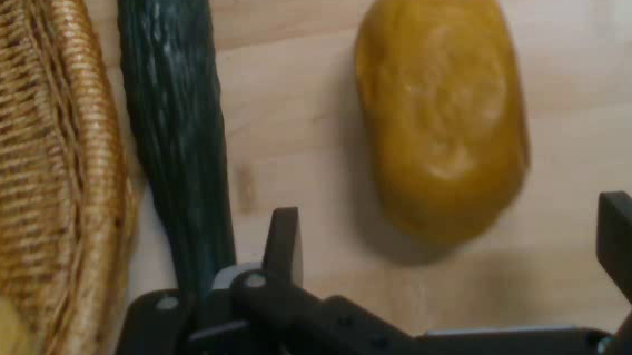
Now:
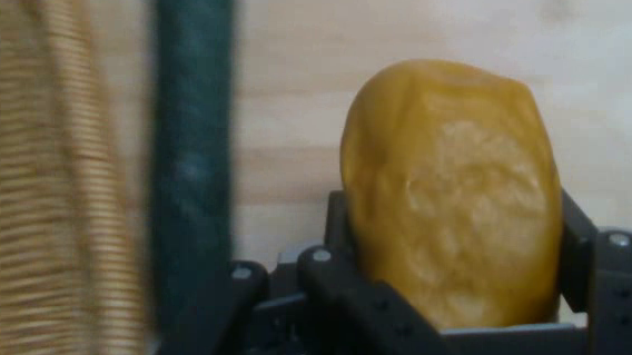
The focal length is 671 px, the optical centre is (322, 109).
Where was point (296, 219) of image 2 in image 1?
[280, 58]
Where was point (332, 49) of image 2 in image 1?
out of view
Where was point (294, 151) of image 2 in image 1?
out of view
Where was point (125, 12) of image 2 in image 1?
out of view
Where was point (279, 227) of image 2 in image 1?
[265, 67]
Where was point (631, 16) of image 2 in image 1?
out of view
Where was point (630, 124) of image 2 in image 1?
out of view
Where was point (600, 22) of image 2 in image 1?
out of view
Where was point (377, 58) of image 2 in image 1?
out of view
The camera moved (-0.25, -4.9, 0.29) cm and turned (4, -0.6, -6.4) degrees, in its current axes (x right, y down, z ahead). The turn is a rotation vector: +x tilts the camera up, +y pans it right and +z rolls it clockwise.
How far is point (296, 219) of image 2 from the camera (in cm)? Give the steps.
Match in image 1: (280, 58)
Lens distortion: small
With the camera's turn undone = (280, 58) rotated by (-4, 0.6, 6.4) degrees = (290, 101)
Shift in y = 101 - 219 = -118 px
Pixels from centre = 101 - 109 = -8 px
Depth = (focal length × move down - pixels from centre × move ahead) / shift = (671 × (-4.9) - (-8) × 0.29) / (-118) = (-3287.9 - (-2.32)) / (-118) = -3285.58 / (-118) = 27.8 cm
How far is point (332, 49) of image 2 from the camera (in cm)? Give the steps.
Match in image 1: out of view, so can't triangulate
Estimated depth ≈ 29.6 cm
